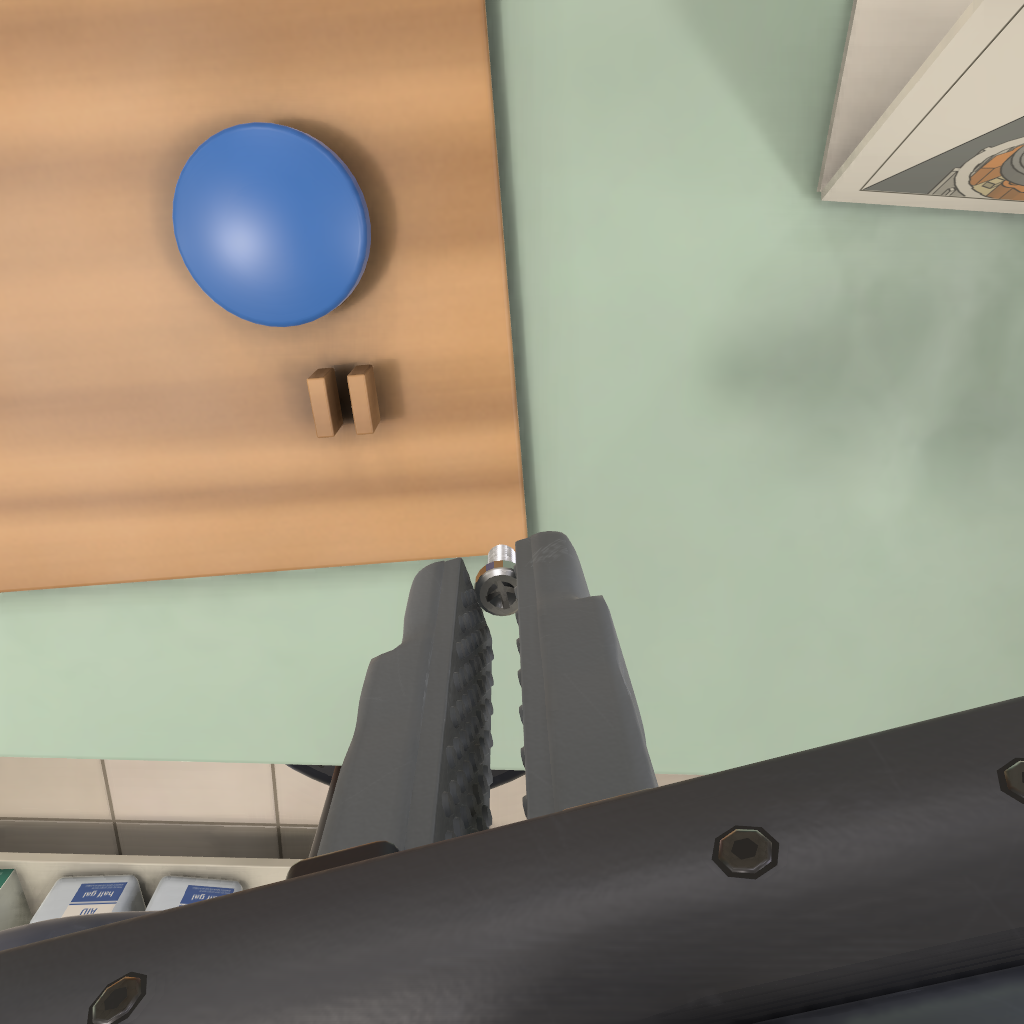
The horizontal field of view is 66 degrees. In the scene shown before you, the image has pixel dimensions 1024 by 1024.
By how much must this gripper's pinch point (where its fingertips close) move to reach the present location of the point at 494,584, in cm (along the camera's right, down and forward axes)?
(-0.2, -0.2, -0.4)

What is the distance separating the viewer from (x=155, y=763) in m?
1.424

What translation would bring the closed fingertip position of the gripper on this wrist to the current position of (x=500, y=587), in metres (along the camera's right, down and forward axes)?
(-0.001, -0.001, -0.001)

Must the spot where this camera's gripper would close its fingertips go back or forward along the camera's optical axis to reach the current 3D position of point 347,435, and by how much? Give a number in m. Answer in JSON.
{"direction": "forward", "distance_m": 0.118}

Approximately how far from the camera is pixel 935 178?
9.25 inches

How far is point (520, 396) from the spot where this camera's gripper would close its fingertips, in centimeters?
13.5

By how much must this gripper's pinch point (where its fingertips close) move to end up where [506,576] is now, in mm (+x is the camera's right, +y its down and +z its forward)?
(1, -3, -5)

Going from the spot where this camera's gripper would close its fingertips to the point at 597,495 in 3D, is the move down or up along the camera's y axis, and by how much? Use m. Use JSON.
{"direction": "up", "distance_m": 0.022}

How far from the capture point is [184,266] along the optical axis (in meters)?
0.252

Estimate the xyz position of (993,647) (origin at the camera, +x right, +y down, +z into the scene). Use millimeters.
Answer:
(196, 55, 320)

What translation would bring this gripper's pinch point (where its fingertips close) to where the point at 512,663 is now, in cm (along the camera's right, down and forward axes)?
(0.2, 4.6, 16.5)

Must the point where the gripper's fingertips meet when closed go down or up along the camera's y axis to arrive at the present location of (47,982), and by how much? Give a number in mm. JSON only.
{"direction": "down", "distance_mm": 24}

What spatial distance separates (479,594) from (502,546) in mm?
17

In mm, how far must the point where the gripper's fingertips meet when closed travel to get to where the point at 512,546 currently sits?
135

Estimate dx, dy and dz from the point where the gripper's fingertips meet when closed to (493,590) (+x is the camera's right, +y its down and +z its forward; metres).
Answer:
(-0.002, 0.000, -0.002)

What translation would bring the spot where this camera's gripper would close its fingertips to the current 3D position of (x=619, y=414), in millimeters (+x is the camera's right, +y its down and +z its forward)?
(40, -51, 126)

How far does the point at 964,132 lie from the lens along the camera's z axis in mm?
213

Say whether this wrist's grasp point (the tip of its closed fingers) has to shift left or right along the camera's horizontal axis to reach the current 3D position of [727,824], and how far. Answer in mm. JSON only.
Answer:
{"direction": "right", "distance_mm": 18}
